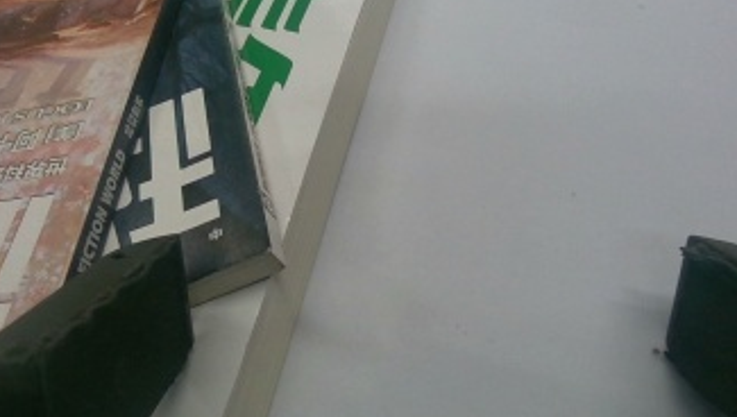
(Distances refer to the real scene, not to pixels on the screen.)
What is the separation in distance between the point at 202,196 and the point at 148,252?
31 millimetres

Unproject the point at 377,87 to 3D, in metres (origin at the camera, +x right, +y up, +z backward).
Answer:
(0.003, 0.036, -0.148)

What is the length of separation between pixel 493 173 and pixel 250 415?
78 mm

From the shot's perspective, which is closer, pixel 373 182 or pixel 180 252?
pixel 180 252

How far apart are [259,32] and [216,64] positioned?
0.023 meters

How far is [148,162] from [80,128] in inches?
0.69

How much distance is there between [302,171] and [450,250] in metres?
0.038

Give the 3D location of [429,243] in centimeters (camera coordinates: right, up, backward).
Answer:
(1.5, -0.8, -11.6)

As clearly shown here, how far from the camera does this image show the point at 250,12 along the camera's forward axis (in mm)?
150

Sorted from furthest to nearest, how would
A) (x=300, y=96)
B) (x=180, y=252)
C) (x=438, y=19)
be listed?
(x=438, y=19), (x=300, y=96), (x=180, y=252)

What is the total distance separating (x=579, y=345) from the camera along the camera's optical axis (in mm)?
96

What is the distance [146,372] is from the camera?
0.228ft

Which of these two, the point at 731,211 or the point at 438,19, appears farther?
the point at 438,19

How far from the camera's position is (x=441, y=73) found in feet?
0.476

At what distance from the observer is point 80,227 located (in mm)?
98

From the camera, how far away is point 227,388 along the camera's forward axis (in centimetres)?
8.9

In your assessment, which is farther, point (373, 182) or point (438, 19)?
point (438, 19)

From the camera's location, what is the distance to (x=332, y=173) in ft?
0.412

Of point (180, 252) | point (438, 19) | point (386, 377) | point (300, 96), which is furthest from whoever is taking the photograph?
point (438, 19)

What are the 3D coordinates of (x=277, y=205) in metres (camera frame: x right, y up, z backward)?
(-0.020, 0.001, -0.108)

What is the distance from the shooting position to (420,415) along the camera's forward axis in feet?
0.315

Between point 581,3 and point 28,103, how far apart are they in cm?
15.5

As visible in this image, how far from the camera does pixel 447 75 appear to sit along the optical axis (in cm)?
14.4
